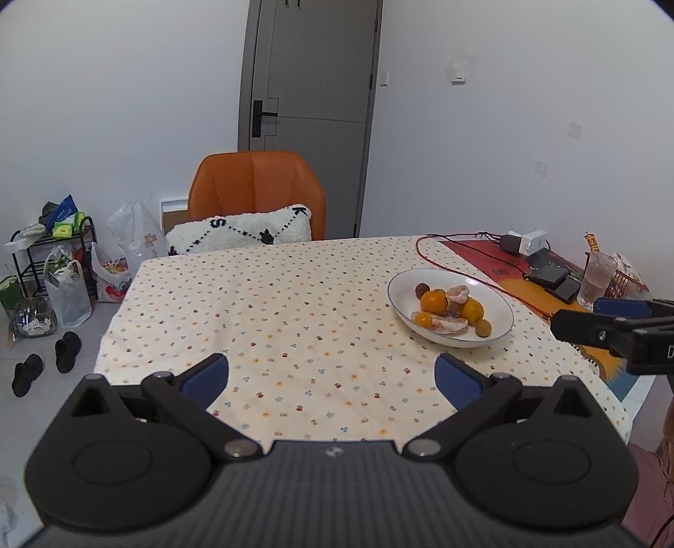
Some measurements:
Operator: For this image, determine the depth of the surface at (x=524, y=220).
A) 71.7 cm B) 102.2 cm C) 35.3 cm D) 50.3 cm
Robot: B)
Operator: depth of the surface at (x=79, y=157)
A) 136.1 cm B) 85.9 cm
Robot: A)
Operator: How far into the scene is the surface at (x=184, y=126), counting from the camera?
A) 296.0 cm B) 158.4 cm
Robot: B)
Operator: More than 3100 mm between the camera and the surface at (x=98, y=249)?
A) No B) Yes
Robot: A)
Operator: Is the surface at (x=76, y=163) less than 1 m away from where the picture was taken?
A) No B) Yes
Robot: A)
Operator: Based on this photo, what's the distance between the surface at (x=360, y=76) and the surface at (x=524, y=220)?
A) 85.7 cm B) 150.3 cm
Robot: B)
